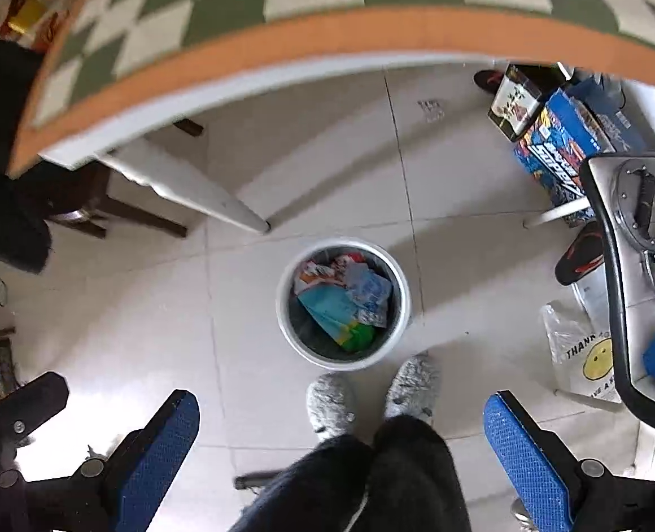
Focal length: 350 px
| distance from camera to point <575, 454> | 0.72 m |
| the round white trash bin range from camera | 0.64 m |
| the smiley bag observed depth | 0.68 m |
